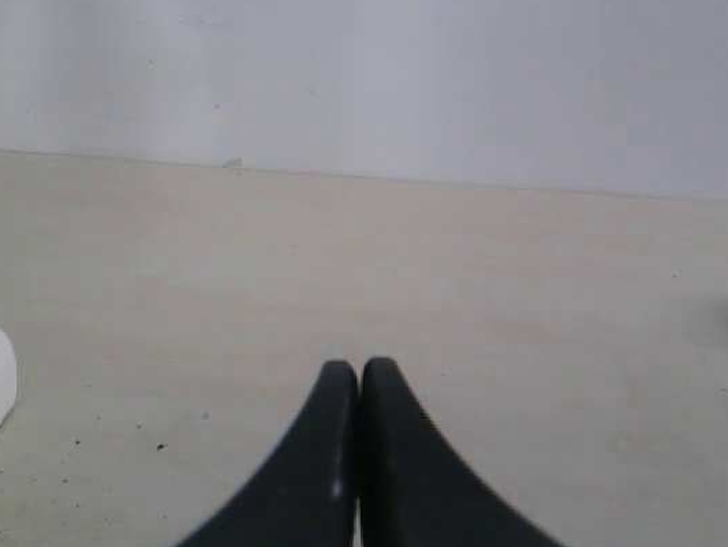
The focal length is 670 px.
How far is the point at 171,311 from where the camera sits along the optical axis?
1.627 feet

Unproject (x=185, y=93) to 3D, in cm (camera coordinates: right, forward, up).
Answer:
(-18.4, 68.3, 18.5)

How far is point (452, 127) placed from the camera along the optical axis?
660 millimetres

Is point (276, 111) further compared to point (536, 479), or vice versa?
point (276, 111)

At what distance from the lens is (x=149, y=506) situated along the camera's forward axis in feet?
1.140

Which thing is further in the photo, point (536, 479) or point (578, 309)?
point (578, 309)

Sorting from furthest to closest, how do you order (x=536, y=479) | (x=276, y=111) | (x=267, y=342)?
(x=276, y=111) → (x=267, y=342) → (x=536, y=479)

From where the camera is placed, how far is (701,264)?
57.3 centimetres

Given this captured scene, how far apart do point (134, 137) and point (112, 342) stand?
331 mm

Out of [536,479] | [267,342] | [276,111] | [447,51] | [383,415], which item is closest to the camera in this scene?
[383,415]

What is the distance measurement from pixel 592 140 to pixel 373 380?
60.2cm

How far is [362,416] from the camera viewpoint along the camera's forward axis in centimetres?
9.7

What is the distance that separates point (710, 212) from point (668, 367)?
0.278 metres

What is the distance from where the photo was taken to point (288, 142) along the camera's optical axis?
0.696 meters

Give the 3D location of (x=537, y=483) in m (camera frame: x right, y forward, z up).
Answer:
(0.091, 0.365, -0.110)

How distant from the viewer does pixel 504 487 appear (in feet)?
1.189

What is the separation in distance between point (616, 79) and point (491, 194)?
6.25 inches

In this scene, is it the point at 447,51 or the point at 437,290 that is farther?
the point at 447,51

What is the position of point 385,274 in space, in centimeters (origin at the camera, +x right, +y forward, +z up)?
(1.8, 54.6, 0.0)

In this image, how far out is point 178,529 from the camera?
33.6 centimetres

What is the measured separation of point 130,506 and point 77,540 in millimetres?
28

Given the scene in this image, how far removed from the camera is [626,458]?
15.01 inches

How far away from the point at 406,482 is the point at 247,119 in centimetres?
64.7
